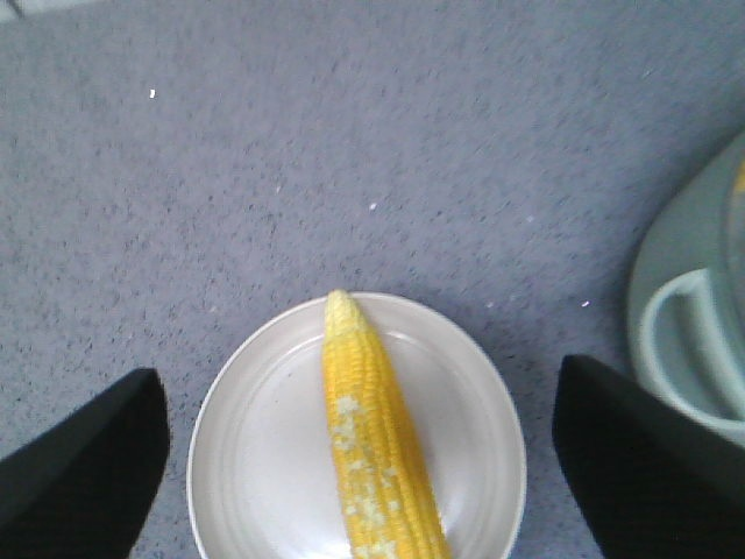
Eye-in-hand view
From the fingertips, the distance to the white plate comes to 0.26 m.
